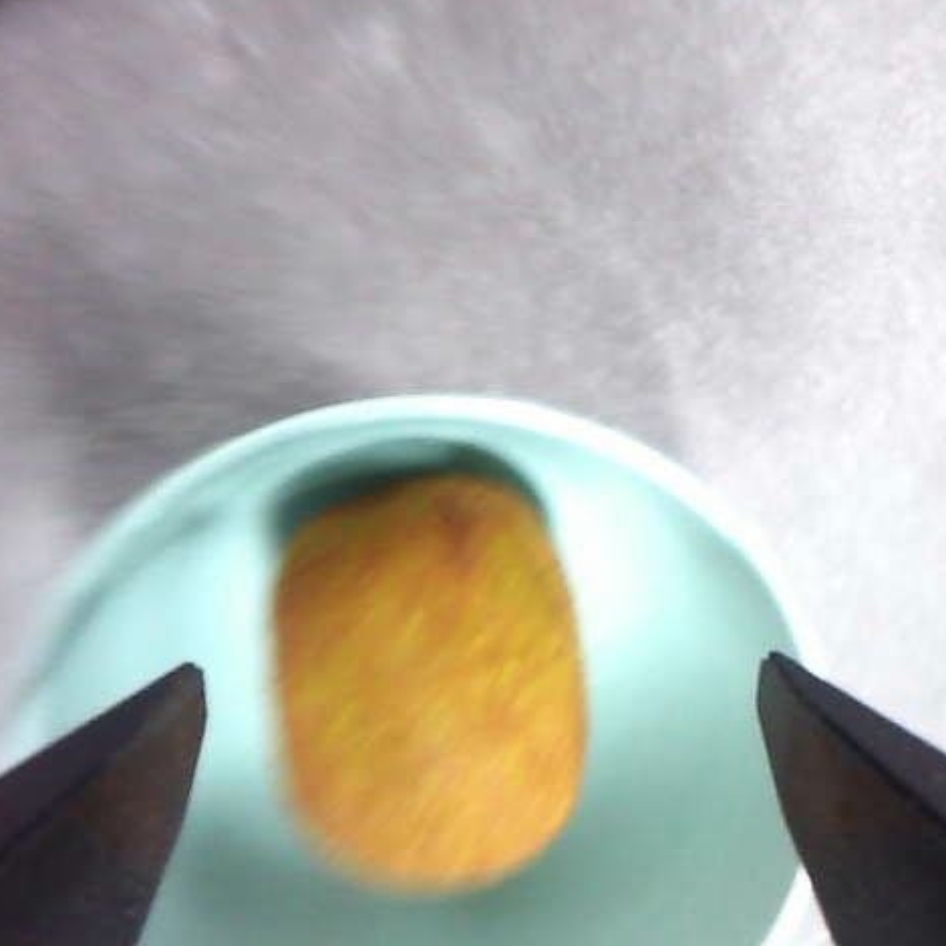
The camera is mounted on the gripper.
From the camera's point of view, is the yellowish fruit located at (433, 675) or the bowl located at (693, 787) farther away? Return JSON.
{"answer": "bowl"}

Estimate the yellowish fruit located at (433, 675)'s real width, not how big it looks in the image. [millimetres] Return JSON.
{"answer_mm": 51}

